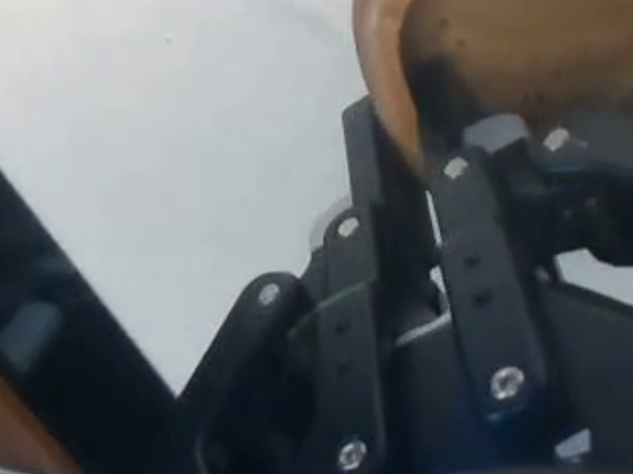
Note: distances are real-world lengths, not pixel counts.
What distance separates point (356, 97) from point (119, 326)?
0.23 m

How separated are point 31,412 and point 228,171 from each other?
14.48 inches

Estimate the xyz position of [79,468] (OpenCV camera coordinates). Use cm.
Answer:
(-16.1, 15.8, 81.8)

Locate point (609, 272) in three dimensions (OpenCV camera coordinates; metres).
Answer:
(0.106, 0.013, 0.450)

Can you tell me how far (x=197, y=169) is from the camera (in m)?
0.50

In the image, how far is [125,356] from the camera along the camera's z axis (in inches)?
24.75

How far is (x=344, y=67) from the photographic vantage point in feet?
1.41

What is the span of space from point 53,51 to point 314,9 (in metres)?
0.12

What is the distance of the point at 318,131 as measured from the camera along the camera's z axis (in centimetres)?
45.6

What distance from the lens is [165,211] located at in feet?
1.73

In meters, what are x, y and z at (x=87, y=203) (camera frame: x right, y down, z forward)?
(-0.103, -0.015, 0.546)

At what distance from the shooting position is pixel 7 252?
710 millimetres

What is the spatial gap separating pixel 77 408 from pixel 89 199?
28.5 cm

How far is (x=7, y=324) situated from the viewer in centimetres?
75.4

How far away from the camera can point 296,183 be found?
48.1cm

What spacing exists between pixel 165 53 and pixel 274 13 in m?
0.06

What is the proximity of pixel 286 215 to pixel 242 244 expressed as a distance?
33 mm

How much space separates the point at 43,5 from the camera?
1.530 feet
